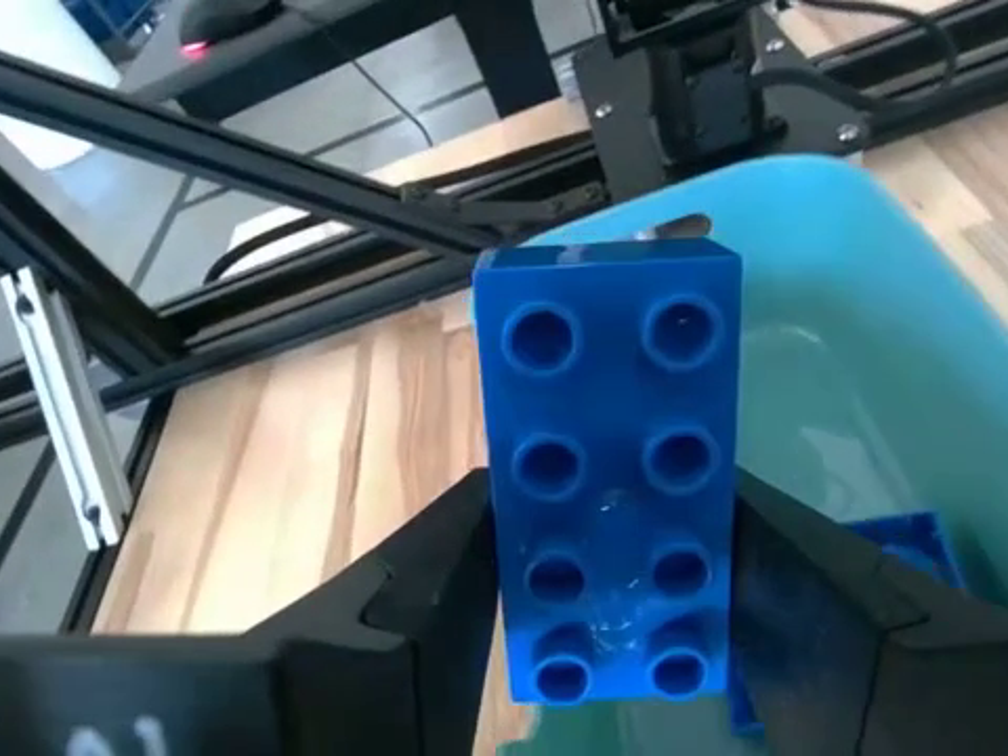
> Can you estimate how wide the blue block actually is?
3 centimetres
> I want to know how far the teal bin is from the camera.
18 centimetres
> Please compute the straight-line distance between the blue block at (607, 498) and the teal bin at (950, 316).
14 centimetres
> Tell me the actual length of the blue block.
6 centimetres
